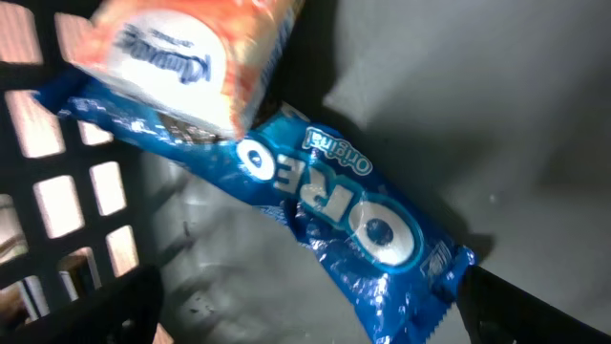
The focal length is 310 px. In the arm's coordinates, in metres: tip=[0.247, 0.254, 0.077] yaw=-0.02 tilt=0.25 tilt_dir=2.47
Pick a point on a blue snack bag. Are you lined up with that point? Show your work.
Blue snack bag: at (293, 170)
Spot straight below the gripper: (324, 224)
Gap right in the image ~ -0.013 m
Gap up in the image ~ 0.025 m
Image right, in the arm's axes = (cos(yaw), sin(yaw)) = (cos(-0.02), sin(-0.02)) = (1.000, -0.020)
Image up, in the arm's axes = (-sin(yaw), cos(yaw)) = (0.020, 1.000)
Move = gap right * image right + gap up * image up = -0.013 * (1.000, -0.020) + 0.025 * (0.020, 1.000) = (-0.012, 0.025) m
Target = tip + move = (0.247, 0.254) + (-0.012, 0.025) = (0.235, 0.279) m
Distance to move = sqrt((-0.012)**2 + 0.025**2) = 0.028 m
Lined up (within 0.02 m)? 0.028 >= 0.02, so no
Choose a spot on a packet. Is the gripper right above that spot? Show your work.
Packet: at (183, 53)
Spot straight below the gripper: (324, 224)
Gap right in the image ~ -0.039 m
Gap up in the image ~ 0.067 m
Image right, in the arm's axes = (cos(yaw), sin(yaw)) = (cos(-0.02), sin(-0.02)) = (1.000, -0.020)
Image up, in the arm's axes = (-sin(yaw), cos(yaw)) = (0.020, 1.000)
Move = gap right * image right + gap up * image up = -0.039 * (1.000, -0.020) + 0.067 * (0.020, 1.000) = (-0.038, 0.068) m
Target = tip + move = (0.247, 0.254) + (-0.038, 0.068) = (0.209, 0.322) m
Distance to move = sqrt((-0.038)**2 + 0.068**2) = 0.078 m
Lined up (within 0.02 m)? 0.078 >= 0.02, so no
